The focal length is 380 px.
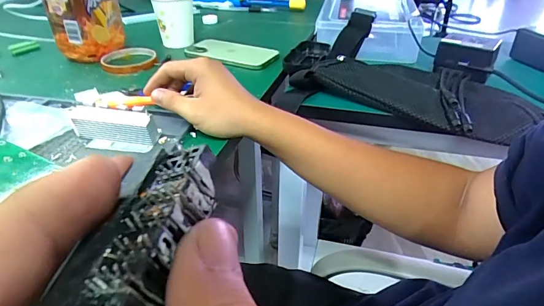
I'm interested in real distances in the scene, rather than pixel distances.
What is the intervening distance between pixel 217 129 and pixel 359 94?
0.647ft

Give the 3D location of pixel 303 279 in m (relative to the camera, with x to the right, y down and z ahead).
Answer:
(0.040, 0.161, 0.491)

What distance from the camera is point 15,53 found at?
66.8cm

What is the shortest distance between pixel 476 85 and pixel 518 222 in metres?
0.28

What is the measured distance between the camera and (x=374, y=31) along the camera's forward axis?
598 mm

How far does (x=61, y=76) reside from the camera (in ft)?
1.86

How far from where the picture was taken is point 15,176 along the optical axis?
0.992 feet

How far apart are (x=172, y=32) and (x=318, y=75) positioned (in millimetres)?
291

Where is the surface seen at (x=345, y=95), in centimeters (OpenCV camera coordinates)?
(9.5, -7.4, 49.3)

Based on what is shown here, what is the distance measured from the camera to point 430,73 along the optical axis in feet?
1.85

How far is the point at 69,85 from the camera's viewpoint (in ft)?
1.76

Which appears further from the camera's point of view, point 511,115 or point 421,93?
point 421,93

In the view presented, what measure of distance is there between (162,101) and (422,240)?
312 mm

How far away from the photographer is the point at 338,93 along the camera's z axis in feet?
1.63

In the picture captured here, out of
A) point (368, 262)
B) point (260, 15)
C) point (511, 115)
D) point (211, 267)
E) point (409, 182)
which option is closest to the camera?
point (211, 267)

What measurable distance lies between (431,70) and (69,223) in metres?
0.59

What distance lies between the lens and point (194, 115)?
0.39 metres

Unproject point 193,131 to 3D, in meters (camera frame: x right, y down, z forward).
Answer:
(-0.086, -0.023, 0.416)

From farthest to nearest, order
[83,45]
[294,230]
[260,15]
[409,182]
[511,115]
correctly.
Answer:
[260,15], [294,230], [83,45], [511,115], [409,182]

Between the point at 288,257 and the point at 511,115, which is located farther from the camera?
the point at 288,257

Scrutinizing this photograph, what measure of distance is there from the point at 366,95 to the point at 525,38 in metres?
0.36

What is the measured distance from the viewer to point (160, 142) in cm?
40.4

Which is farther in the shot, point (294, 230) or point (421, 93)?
point (294, 230)
